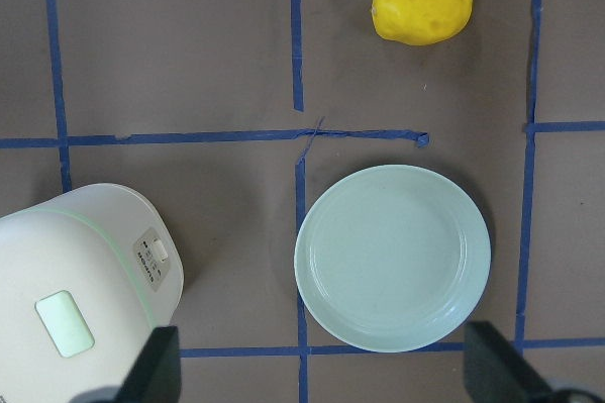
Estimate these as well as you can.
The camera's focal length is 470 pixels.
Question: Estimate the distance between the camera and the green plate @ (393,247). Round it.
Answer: 19 inches

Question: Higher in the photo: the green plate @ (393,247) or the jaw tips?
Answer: The green plate @ (393,247)

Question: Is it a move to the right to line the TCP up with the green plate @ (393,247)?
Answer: Yep

